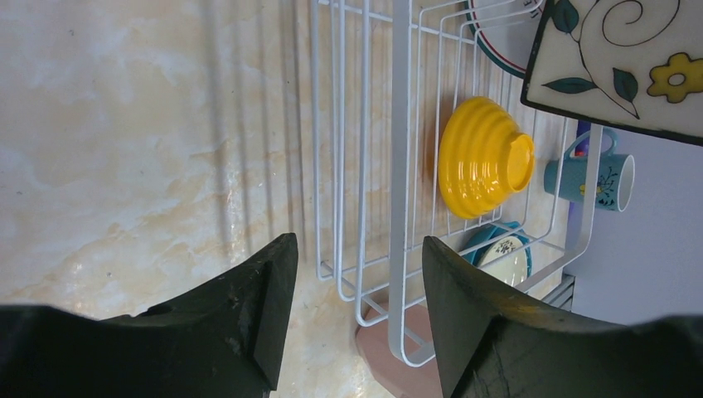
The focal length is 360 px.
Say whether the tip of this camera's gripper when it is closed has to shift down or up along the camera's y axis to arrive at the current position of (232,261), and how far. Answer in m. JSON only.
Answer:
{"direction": "down", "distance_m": 0.023}

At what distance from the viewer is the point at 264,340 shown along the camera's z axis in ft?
0.32

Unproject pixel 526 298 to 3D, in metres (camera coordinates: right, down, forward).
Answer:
(0.039, 0.023, 0.083)

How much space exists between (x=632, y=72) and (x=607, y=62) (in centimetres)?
1.9

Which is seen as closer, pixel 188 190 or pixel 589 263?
pixel 188 190

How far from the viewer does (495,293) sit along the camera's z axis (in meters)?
0.09

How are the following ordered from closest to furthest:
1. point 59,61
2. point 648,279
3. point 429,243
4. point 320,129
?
point 429,243
point 59,61
point 320,129
point 648,279

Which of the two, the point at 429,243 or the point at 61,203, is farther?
the point at 61,203

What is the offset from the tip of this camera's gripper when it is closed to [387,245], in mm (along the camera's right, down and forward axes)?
(29, 25, 194)

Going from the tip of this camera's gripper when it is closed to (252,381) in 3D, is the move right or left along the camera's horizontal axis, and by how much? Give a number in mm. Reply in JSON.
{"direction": "left", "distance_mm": 26}

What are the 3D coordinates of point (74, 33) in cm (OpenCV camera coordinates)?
(-13.7, -8.0, 17.1)

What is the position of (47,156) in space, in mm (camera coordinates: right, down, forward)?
(-150, -21, 171)

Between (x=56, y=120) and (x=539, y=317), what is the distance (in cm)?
21.7

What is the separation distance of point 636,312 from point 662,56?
60.7cm

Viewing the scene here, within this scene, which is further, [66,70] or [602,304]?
[602,304]

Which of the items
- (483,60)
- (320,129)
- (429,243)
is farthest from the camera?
(483,60)

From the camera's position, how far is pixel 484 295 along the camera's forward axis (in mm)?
84

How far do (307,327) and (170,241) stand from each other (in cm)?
13.4

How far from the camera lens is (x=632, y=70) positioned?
0.882 ft

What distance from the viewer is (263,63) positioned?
9.29 inches

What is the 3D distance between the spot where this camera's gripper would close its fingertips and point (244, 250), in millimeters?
126

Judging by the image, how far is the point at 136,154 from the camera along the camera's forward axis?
19.6 centimetres

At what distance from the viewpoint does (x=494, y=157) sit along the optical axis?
1.063 feet

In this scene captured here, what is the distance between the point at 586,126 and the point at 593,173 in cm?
34.9

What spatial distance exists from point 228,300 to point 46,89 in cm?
16.5

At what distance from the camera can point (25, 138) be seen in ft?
0.54

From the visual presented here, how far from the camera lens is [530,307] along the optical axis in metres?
0.08
